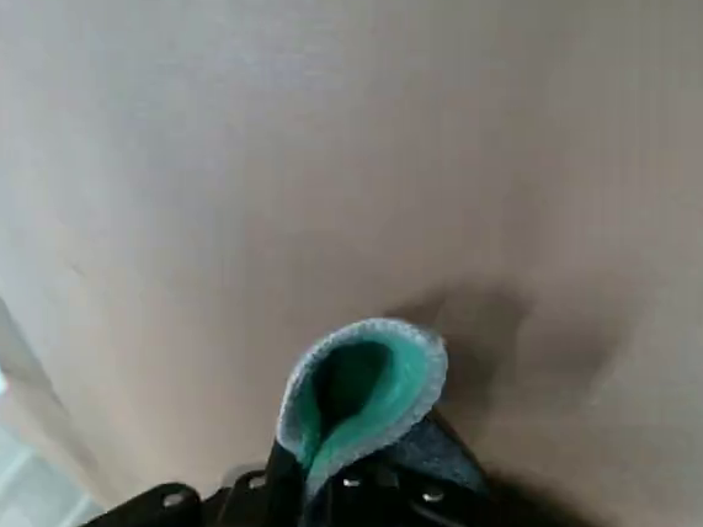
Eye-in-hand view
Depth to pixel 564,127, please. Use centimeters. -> Roughly 7.9 centimeters from the viewpoint.
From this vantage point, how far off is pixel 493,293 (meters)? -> It's roughly 0.106 meters from the lens.
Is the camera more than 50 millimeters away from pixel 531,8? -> yes
